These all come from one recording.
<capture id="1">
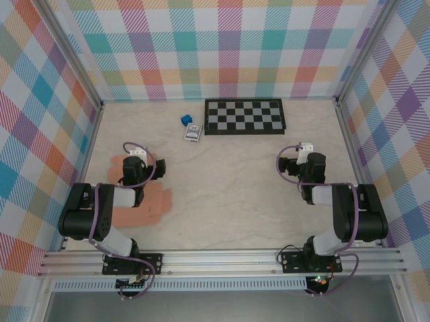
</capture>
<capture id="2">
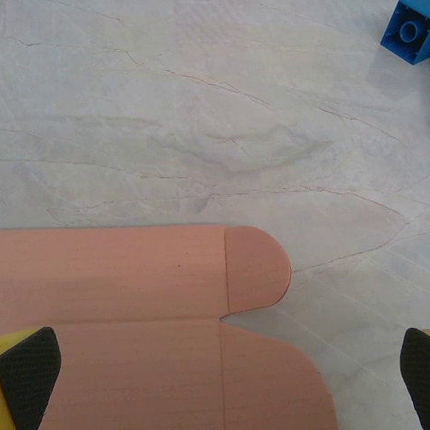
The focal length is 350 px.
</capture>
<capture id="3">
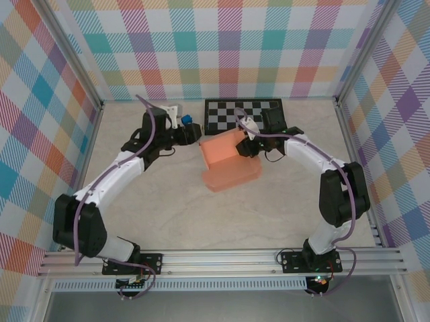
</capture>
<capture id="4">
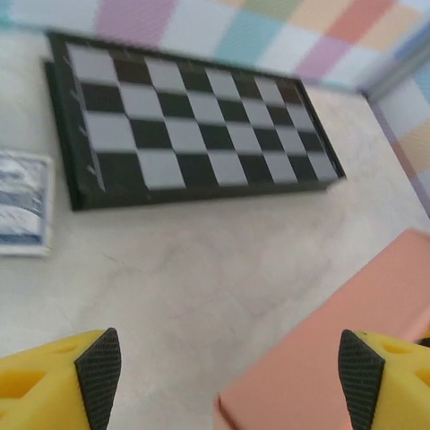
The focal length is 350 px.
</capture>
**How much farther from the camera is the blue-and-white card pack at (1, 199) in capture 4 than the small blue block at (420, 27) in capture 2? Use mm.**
38 mm.

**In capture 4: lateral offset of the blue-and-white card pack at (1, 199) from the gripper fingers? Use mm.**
Left by 177 mm.

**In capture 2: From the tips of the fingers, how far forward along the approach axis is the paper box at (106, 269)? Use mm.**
58 mm.

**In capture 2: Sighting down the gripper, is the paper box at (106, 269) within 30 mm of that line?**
No.

